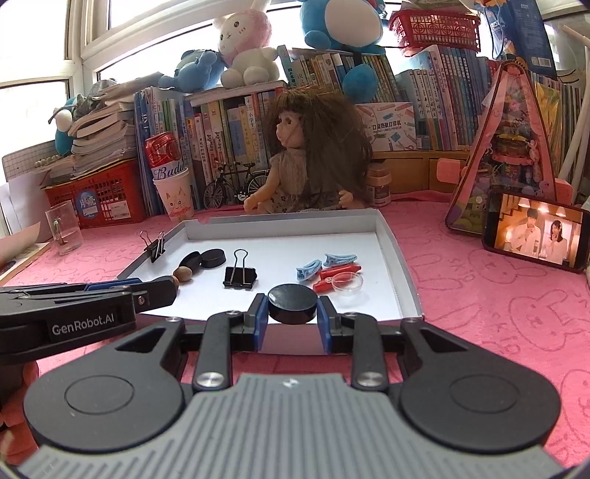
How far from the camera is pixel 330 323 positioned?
101mm

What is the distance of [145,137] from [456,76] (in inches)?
27.37

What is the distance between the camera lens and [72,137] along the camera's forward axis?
1.779 feet

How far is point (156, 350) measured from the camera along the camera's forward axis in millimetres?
65

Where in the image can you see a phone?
(535,230)

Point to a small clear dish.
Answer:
(347, 284)

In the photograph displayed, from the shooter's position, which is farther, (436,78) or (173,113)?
(173,113)

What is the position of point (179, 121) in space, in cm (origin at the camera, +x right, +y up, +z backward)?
(-24.7, 25.3, -53.7)

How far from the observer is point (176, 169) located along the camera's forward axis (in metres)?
0.499

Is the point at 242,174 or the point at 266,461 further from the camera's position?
the point at 242,174

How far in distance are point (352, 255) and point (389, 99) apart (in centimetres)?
38.5

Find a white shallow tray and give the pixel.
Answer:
[396, 254]

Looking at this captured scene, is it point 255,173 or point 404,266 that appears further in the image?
point 255,173

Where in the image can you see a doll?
(306, 155)

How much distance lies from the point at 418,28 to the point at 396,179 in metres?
0.352

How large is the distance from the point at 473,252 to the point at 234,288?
29.8cm

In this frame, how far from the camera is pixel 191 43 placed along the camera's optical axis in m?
0.627

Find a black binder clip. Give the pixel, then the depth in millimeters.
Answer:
(239, 276), 293 millimeters

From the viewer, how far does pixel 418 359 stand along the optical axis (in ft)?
0.208

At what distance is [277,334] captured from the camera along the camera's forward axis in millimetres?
190

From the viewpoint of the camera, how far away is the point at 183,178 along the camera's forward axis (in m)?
0.513

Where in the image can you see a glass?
[66,227]

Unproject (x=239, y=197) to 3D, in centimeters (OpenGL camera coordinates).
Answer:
(-11.0, 8.0, -57.5)
